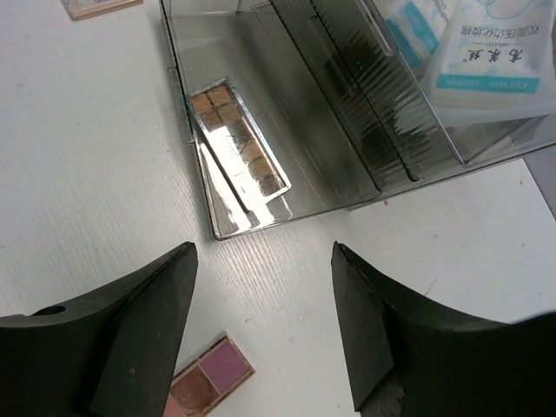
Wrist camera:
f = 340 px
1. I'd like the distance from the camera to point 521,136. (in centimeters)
22.5cm
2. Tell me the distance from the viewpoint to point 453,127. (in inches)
9.4in
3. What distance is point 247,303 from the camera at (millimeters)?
327mm
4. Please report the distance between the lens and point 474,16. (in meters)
0.237m
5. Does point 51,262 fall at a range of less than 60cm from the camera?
Yes
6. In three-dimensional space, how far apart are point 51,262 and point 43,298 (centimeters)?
3.0cm
